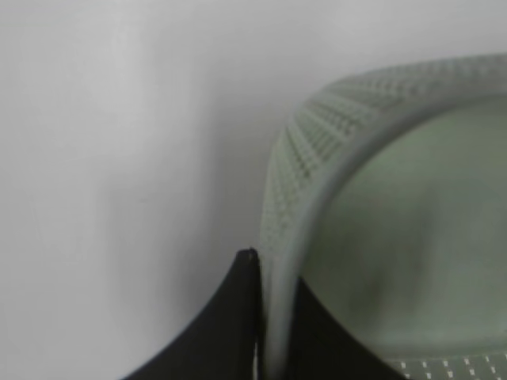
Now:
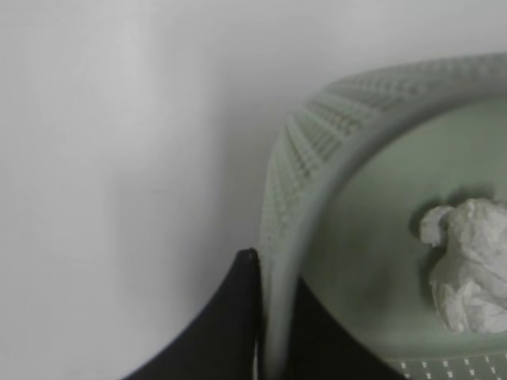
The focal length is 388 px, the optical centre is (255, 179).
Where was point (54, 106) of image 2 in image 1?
[41, 114]
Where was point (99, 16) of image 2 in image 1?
[88, 26]
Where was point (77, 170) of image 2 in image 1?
[64, 178]
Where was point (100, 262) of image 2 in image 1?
[86, 270]
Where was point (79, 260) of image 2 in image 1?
[65, 269]
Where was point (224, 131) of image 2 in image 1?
[212, 140]
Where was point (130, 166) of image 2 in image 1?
[118, 175]
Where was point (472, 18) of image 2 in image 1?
[454, 33]
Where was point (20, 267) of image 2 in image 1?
[5, 276]
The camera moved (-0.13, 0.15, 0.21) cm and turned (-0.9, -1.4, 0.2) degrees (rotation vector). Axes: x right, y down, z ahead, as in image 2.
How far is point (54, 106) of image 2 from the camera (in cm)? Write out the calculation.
Same point in image 1: (41, 114)
Lens distortion: small
Corrected for the turn = (41, 114) rotated by (0.9, 1.4, -0.2) degrees = (52, 109)
Shift in y = 109 − 106 = 3 px, too small to triangulate
Depth by eye ≈ 18.3 cm
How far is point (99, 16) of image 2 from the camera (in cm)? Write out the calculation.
Same point in image 1: (88, 26)
Lens distortion: small
Corrected for the turn = (88, 26) rotated by (0.9, 1.4, -0.2) degrees = (98, 21)
Shift in y = 21 − 16 = 5 px, too small to triangulate
Depth by eye ≈ 17.4 cm
